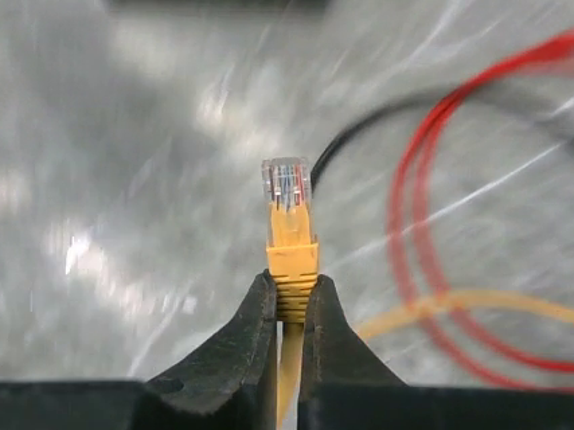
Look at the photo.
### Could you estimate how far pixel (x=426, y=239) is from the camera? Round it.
around 14 in

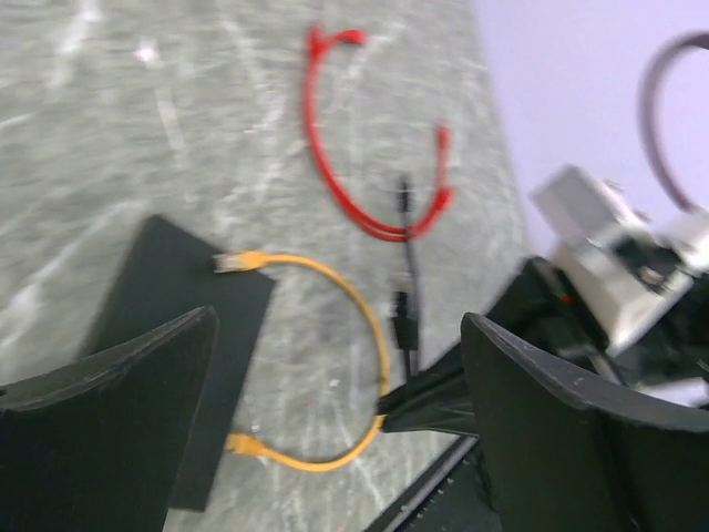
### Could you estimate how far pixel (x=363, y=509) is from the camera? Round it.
around 15 in

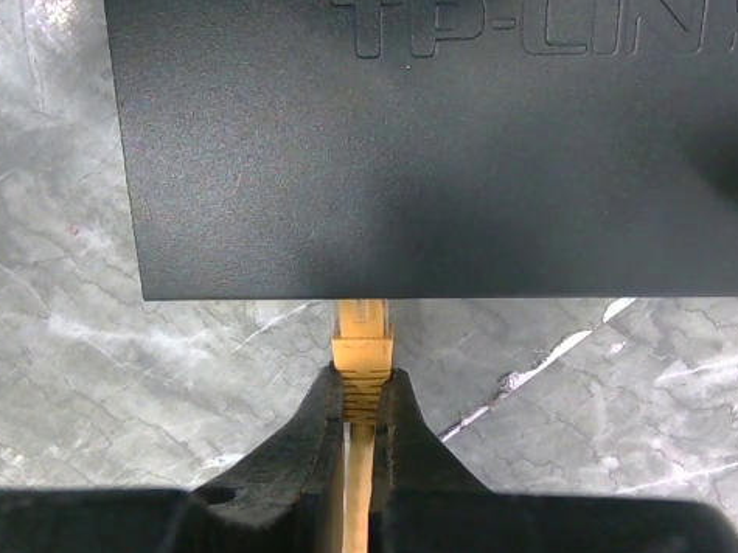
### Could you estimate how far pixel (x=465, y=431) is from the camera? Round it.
around 6 in

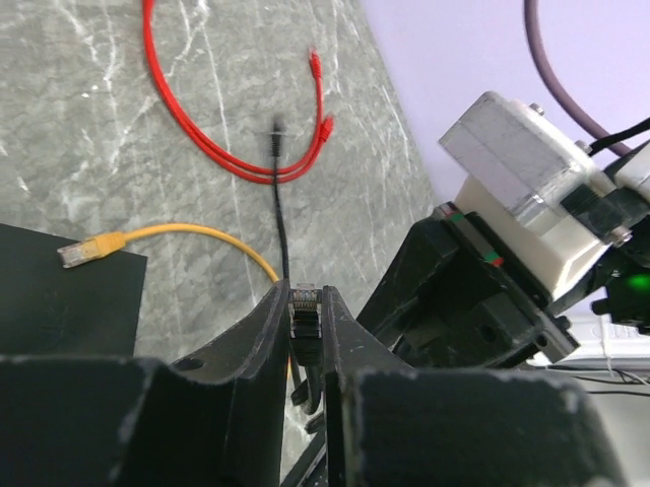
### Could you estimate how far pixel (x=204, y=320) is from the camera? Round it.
around 13 in

